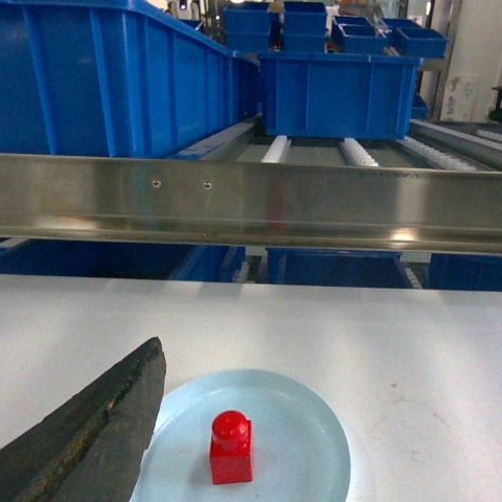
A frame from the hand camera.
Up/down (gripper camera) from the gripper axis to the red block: down
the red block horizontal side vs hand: left
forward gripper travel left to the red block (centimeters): 11.7
